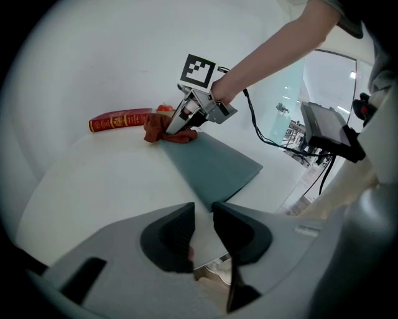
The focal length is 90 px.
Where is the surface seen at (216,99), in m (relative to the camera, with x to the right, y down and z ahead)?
(0.035, -0.127, 0.183)

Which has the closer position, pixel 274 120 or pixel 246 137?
pixel 246 137

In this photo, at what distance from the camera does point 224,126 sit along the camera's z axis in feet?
1.651

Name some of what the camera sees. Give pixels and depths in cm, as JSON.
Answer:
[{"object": "dark teal notebook", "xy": [215, 165], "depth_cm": 17.0}, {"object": "red cloth", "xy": [155, 127], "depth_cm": 21.0}]

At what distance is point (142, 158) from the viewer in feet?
0.593

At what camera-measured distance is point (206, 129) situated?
1.320 ft

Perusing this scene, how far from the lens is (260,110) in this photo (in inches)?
29.52

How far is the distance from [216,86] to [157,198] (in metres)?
0.227

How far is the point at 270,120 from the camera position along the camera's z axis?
870 millimetres

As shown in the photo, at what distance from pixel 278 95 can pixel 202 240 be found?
1322 mm

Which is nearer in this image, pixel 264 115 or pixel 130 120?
pixel 130 120

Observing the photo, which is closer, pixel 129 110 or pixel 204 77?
pixel 204 77

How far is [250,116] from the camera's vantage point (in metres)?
0.755

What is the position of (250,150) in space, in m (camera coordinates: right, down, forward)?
(0.168, -0.027, 0.287)

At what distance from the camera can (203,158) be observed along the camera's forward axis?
184 millimetres

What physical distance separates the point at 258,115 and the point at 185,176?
3.192 feet

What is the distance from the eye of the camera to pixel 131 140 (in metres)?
0.241

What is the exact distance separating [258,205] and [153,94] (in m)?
0.626
